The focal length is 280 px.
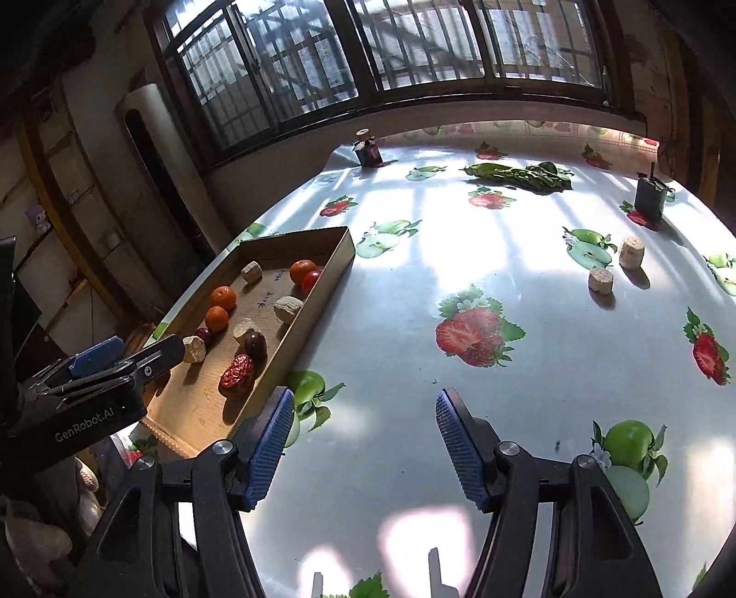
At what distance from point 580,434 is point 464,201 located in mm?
352

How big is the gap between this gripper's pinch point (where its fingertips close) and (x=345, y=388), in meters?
0.094

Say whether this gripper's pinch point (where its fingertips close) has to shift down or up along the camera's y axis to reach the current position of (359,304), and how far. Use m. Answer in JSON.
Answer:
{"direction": "up", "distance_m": 0.050}

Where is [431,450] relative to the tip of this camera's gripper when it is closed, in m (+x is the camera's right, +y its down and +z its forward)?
(0.043, 0.050, 0.037)

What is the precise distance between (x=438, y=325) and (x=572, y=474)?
0.603 ft

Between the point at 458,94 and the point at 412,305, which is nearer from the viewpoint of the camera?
the point at 412,305

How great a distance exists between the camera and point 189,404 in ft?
0.818

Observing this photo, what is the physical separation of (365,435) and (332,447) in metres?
0.025

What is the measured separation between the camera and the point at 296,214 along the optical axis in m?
0.534

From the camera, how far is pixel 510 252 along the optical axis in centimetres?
27.4

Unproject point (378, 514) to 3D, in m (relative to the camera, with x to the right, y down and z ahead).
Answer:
(0.010, 0.122, 0.145)

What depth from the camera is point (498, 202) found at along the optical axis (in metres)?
0.356

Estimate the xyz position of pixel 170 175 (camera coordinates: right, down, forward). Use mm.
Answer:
(-1251, -926, 1344)

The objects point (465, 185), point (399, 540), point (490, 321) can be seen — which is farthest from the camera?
point (465, 185)

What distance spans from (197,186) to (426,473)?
210.7 centimetres

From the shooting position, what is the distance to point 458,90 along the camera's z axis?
0.956m

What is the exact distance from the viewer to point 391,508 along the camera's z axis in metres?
0.146

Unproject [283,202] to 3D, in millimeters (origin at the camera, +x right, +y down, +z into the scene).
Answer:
(-170, -244, 548)

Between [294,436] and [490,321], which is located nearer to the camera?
[294,436]

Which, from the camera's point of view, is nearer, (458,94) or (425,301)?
(425,301)

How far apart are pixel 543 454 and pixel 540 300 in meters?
0.140

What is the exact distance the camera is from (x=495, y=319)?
223 millimetres

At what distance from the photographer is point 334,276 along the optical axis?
0.306 m

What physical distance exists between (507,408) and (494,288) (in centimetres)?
12.2

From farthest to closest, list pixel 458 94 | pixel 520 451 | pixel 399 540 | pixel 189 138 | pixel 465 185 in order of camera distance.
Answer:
1. pixel 189 138
2. pixel 458 94
3. pixel 465 185
4. pixel 399 540
5. pixel 520 451

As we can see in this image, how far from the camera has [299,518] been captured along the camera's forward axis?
15.3cm

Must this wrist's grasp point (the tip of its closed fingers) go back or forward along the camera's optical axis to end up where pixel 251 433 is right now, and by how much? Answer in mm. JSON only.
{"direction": "back", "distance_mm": 47}
